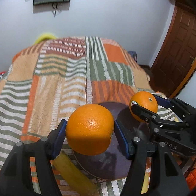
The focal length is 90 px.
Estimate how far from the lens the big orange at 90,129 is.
8.9 centimeters
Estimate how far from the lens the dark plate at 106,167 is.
15.2 centimeters
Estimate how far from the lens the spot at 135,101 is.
16.4 centimeters
